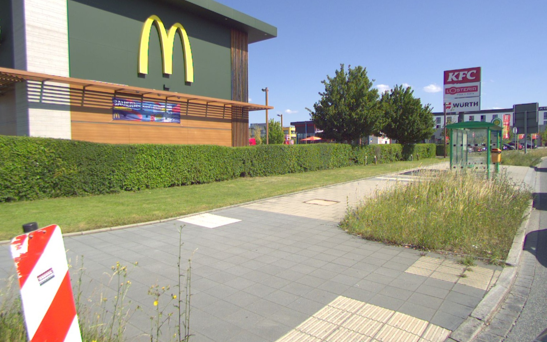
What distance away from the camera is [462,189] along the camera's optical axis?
26.3ft

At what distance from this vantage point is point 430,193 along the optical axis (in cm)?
856

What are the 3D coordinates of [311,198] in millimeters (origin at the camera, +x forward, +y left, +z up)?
(10281, -1088, -751)

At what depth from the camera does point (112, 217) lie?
711 centimetres

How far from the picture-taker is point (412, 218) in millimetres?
6385

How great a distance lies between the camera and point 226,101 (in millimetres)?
21195

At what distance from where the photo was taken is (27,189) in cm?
903

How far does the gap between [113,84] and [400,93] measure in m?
24.8

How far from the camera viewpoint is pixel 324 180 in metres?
14.3

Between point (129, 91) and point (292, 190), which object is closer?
point (292, 190)

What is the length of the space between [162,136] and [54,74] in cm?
571

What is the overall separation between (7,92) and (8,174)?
8.84 metres

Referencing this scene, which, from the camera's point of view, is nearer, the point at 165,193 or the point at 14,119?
the point at 165,193

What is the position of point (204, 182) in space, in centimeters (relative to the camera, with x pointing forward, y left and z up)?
(1339, 260, -42)

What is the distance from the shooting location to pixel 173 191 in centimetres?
1106

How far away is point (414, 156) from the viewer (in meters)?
31.1

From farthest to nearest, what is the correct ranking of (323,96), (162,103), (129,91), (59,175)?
(323,96) > (162,103) > (129,91) > (59,175)

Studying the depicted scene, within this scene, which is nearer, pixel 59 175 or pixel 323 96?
pixel 59 175

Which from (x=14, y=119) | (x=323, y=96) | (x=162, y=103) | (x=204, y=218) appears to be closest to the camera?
(x=204, y=218)

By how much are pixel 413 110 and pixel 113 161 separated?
26.4 metres

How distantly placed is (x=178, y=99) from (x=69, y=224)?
13.9 metres

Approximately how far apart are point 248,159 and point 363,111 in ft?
33.2

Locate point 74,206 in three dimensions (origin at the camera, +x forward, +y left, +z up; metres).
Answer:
(8.24, 4.69, -0.81)
